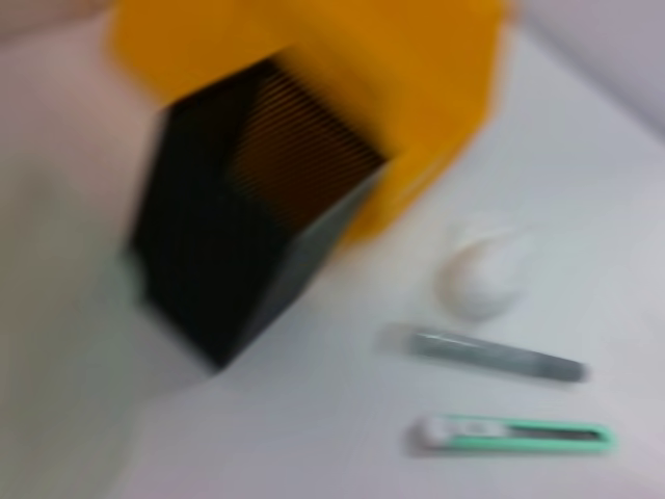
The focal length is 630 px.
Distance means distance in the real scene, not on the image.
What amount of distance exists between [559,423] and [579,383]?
0.126 feet

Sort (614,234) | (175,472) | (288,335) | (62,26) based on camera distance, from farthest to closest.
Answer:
1. (614,234)
2. (62,26)
3. (288,335)
4. (175,472)

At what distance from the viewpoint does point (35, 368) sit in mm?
258

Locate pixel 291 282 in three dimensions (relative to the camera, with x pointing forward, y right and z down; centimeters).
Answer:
(27.7, -1.5, 1.3)

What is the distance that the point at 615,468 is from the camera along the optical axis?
351 mm

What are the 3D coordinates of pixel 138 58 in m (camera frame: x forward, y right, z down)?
(0.368, -0.108, -0.112)

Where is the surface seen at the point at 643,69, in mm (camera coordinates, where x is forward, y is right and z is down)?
(629, 313, -181)

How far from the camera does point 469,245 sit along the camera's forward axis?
0.41 metres

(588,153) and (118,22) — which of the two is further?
(588,153)

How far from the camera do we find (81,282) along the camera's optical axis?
28.5 centimetres

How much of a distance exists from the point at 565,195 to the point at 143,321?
33.4 centimetres

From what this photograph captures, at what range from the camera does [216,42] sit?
34.0 centimetres

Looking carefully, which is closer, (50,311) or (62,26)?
(50,311)

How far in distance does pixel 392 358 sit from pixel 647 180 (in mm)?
333

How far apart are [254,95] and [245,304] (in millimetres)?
88

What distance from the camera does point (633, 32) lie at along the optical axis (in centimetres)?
61.8

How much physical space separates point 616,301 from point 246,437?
0.28 m

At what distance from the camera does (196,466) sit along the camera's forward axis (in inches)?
10.38

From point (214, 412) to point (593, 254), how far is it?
30.3 centimetres

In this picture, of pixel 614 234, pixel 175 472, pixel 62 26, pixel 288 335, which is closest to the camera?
pixel 175 472

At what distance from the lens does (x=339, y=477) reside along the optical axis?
0.28 meters

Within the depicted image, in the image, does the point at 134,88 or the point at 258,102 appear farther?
the point at 134,88

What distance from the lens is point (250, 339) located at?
293 mm
